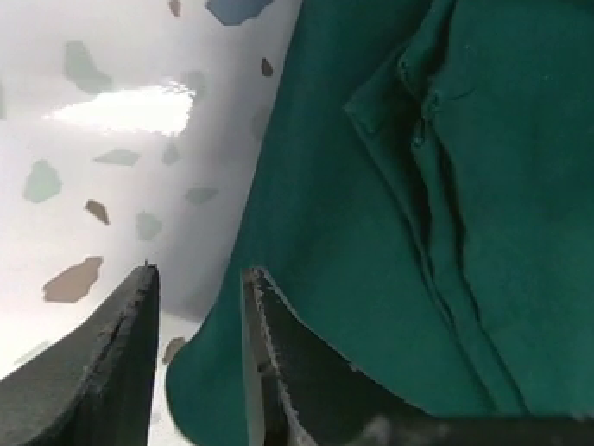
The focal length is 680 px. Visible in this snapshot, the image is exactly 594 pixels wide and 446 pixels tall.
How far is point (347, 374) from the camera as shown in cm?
9.0

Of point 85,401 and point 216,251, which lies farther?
point 216,251

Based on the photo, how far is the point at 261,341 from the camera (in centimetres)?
10.4

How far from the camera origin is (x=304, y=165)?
17.6 cm

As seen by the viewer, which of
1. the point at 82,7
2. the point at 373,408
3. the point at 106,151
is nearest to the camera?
the point at 373,408

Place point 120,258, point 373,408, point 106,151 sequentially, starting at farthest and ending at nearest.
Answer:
point 120,258 → point 106,151 → point 373,408

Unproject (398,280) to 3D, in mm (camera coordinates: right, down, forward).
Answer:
(27, 15, 188)

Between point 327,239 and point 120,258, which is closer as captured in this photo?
point 327,239

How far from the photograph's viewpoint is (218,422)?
197 millimetres

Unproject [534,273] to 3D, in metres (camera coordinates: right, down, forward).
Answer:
(0.064, 0.013, 0.191)

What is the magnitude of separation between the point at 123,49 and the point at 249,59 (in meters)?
0.038

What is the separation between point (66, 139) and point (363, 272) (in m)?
0.093

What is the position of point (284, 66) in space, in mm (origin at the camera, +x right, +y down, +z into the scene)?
(-4, -48, 205)

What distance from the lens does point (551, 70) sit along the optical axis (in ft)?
0.564

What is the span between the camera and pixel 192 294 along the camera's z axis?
23.6 cm

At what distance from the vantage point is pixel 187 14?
18.6 cm

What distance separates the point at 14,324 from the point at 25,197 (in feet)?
0.154

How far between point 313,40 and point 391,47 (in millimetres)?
20

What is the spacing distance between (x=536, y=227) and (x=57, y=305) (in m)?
0.149

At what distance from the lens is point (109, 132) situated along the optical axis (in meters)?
0.195

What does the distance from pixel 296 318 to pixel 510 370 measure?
11.3 centimetres

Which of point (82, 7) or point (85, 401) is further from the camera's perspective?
point (82, 7)

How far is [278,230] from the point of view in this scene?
0.591 feet
